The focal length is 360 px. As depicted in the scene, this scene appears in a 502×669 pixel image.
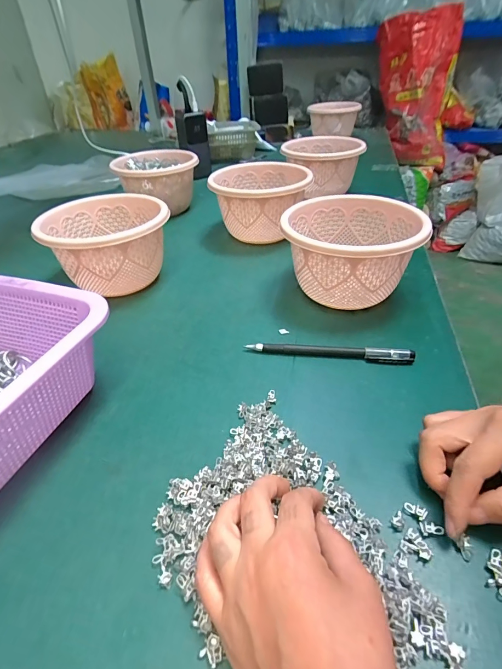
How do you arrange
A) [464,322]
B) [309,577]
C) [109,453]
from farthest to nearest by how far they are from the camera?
[464,322]
[109,453]
[309,577]

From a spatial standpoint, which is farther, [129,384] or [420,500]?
[129,384]

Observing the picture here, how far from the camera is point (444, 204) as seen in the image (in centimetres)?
196.8

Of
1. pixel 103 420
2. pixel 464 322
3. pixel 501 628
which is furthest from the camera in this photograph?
pixel 464 322

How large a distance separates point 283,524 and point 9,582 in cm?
16.6

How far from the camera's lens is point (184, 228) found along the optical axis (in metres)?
0.590

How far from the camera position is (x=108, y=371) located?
0.337 m

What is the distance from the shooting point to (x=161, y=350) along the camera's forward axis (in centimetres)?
35.4

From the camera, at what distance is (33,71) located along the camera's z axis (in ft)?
5.955

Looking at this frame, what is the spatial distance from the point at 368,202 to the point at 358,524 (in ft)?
1.132

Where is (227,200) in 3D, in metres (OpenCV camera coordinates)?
(-0.032, -0.181, 0.481)

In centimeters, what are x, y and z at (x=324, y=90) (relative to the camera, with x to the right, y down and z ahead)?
(42.0, -140.2, 205.8)

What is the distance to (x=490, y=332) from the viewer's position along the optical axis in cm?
146.5

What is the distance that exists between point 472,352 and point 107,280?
144.9 centimetres

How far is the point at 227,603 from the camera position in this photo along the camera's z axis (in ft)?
0.536

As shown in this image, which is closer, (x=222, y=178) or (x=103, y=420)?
(x=103, y=420)

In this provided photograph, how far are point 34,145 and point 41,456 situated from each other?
1.151m

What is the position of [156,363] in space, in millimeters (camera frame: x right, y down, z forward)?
(-90, 28, 341)

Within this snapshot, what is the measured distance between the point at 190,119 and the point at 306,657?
81.2cm

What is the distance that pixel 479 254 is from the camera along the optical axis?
6.312 ft

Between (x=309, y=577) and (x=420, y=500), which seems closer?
(x=309, y=577)

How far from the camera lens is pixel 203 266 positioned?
0.490 m

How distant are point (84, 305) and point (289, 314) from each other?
0.673 ft
